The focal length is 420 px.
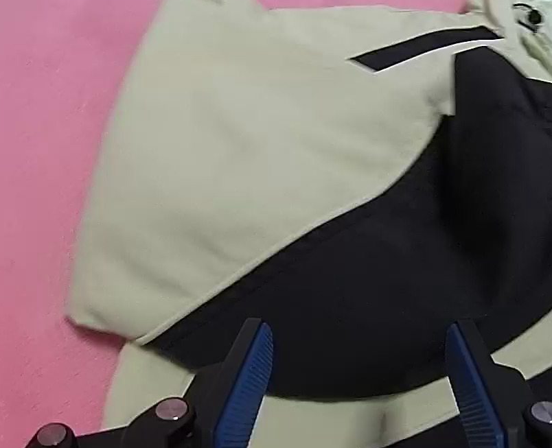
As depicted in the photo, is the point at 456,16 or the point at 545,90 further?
the point at 456,16

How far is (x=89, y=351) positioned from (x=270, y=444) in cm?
8.5

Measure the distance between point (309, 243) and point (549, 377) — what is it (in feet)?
0.427

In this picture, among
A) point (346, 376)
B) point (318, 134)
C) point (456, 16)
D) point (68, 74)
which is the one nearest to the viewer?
point (346, 376)

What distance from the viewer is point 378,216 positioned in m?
0.189

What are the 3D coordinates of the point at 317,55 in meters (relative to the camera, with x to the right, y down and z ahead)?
(0.024, -0.108, 0.254)

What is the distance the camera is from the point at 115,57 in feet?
0.926

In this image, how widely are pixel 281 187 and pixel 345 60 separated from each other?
117mm

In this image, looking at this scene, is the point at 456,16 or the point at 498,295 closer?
the point at 498,295

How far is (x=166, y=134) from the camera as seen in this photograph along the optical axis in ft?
0.675

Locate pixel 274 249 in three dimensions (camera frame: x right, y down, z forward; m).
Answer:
(-0.001, 0.011, 0.175)

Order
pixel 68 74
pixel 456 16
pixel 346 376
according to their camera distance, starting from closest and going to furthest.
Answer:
pixel 346 376 < pixel 68 74 < pixel 456 16

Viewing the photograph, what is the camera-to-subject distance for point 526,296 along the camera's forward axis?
0.563 feet

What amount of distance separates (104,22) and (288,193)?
0.254 meters

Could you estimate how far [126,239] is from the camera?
178mm

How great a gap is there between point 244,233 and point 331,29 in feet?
0.651

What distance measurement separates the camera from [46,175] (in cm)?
21.7

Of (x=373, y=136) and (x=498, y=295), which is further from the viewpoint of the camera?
(x=373, y=136)

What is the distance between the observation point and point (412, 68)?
266 mm

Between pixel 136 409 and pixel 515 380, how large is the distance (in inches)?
5.20

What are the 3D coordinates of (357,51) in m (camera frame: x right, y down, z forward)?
(0.054, -0.123, 0.277)

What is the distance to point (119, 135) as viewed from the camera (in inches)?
8.05

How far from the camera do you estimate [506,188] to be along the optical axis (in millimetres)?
174
